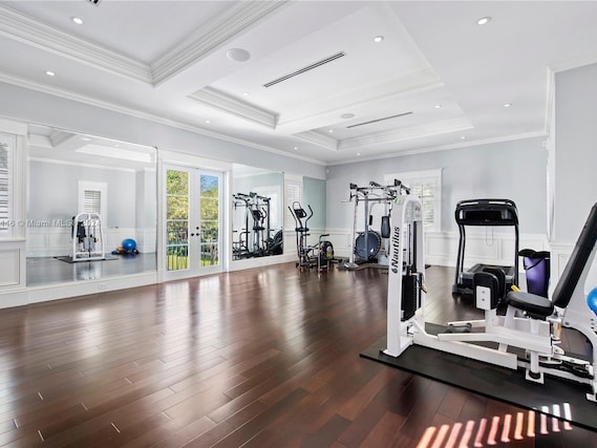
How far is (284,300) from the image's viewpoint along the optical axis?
447 centimetres

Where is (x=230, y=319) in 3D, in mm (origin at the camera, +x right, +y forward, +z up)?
(-825, 3616, -1158)

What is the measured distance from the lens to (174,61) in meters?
3.93

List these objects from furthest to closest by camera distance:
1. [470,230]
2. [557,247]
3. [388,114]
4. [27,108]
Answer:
[470,230] > [388,114] > [27,108] > [557,247]

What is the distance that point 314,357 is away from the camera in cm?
261

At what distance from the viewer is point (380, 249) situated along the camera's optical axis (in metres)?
7.88

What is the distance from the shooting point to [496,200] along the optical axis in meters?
3.97

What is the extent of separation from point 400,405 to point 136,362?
2.13 m

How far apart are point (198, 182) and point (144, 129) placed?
1.48 m

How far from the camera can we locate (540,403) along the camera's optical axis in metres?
1.91

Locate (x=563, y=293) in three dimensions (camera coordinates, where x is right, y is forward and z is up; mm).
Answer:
(1853, 2053, -484)

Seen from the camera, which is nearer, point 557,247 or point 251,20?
point 251,20

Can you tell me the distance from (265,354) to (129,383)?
1061mm

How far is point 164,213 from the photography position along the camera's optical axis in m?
5.92

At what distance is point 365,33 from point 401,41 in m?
0.50

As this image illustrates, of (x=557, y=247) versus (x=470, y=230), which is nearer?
(x=557, y=247)

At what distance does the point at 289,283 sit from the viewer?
5678 millimetres

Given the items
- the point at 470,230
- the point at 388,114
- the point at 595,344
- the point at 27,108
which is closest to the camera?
the point at 595,344

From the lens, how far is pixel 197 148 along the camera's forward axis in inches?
254

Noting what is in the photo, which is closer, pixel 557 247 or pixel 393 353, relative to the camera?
pixel 393 353

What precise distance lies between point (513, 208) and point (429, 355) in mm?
2447

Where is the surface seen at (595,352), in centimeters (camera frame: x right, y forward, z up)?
(202, 200, -87)

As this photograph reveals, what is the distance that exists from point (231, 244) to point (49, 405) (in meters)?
5.24
